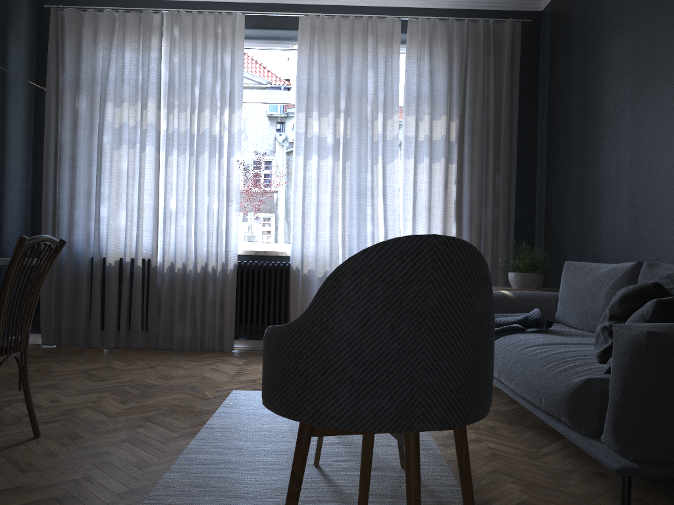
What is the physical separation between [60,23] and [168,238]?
6.52 feet

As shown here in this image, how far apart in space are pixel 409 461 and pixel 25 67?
16.0 ft

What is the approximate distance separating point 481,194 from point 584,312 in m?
1.90

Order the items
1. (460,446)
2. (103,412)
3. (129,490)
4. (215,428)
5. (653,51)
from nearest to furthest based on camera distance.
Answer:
(460,446), (129,490), (215,428), (103,412), (653,51)

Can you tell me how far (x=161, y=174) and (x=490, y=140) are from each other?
2.69 m

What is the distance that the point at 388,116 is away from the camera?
474 cm

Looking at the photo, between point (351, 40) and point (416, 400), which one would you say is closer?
point (416, 400)

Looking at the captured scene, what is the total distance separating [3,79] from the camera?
177 inches

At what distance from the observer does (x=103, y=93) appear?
4.77 meters

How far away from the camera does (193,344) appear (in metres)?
4.78

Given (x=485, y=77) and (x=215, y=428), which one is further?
(x=485, y=77)

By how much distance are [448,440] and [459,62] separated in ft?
11.1

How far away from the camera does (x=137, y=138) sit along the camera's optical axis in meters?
4.83

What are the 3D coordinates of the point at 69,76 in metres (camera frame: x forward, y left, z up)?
(4.77, 2.18, 1.51)

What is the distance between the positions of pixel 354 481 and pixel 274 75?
13.3 ft

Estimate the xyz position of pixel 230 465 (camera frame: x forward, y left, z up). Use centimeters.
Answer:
(209, 38, -73)

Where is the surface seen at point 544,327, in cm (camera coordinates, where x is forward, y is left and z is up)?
(295, -105, -33)

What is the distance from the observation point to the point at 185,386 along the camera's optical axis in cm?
341

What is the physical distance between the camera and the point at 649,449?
1566 mm

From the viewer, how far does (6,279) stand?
207cm

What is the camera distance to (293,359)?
141cm

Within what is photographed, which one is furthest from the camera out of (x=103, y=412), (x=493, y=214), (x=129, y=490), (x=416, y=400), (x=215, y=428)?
(x=493, y=214)

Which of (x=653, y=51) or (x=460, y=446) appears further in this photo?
(x=653, y=51)
